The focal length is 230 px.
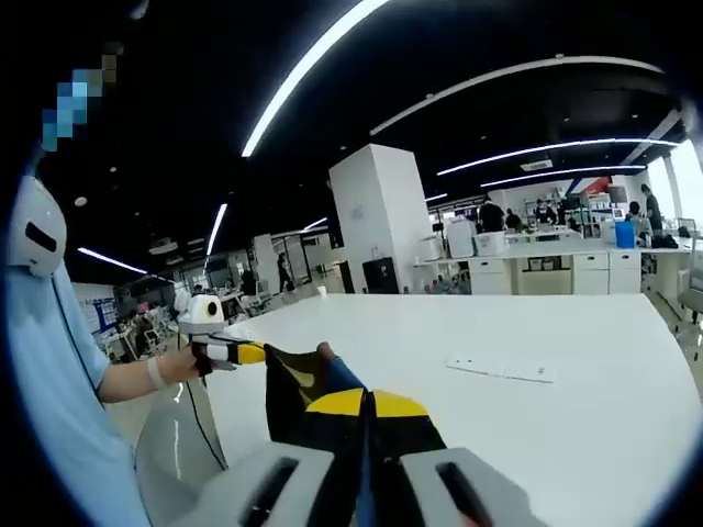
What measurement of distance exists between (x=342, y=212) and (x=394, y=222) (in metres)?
0.922

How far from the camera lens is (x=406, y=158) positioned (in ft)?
10.350

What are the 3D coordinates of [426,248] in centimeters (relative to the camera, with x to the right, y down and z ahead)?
(75.0, -40.2, 268.1)

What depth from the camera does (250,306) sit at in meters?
4.483

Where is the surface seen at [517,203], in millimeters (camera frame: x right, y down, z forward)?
(4259, -2182, 5122)

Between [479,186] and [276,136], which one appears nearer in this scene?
[276,136]

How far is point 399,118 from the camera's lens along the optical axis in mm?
2387

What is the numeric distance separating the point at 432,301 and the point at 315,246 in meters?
4.783

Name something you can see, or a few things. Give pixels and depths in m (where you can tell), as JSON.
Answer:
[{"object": "garment", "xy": [291, 387]}, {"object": "white column", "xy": [379, 225], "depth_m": 2.953}, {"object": "light blue sleeve", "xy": [84, 334]}, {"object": "strip", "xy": [500, 369], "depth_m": 0.464}]

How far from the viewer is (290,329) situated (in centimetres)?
117.1

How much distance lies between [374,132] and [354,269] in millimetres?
2046

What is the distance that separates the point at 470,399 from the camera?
15.95 inches

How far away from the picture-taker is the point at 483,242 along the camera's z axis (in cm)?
214.7

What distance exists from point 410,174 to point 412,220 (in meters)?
0.757

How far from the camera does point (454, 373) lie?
1.685 feet

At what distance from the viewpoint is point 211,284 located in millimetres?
5161

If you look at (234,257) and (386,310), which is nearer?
(386,310)
